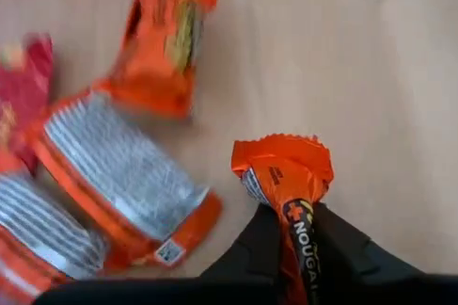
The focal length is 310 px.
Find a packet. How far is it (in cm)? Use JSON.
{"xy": [153, 211], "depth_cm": 10.5}
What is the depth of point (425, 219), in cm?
12.3
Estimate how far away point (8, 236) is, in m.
0.10
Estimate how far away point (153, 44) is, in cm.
11.3
